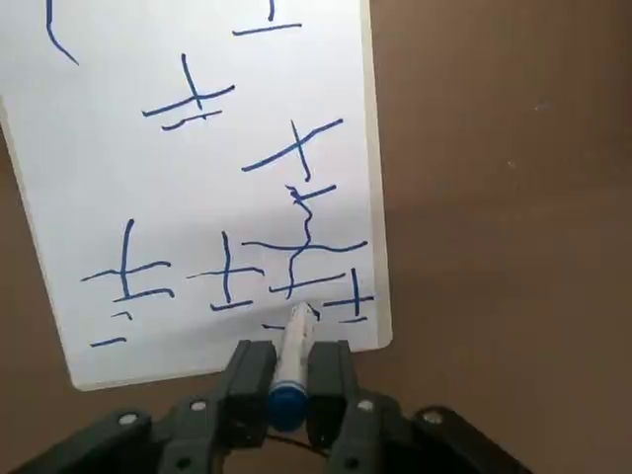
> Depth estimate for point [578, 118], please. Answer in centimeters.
about 25.6 centimeters
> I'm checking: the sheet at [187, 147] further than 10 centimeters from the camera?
yes
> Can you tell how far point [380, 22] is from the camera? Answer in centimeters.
about 23.1 centimeters
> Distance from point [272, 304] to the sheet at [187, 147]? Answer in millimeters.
about 115 millimeters
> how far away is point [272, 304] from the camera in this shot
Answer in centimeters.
about 26.1 centimeters
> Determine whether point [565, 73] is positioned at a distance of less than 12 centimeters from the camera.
no
